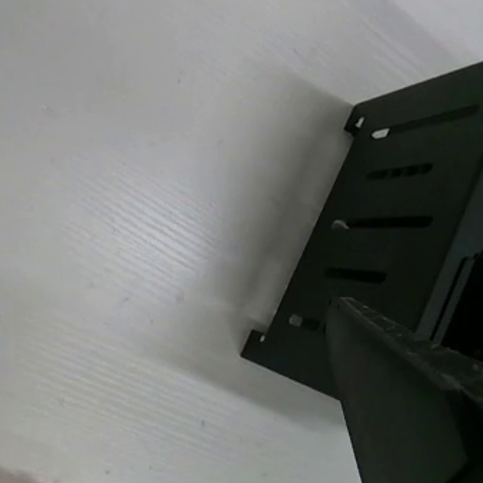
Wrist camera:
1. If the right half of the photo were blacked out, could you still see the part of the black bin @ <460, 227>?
No.
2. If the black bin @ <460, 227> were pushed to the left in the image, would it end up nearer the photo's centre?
Yes.
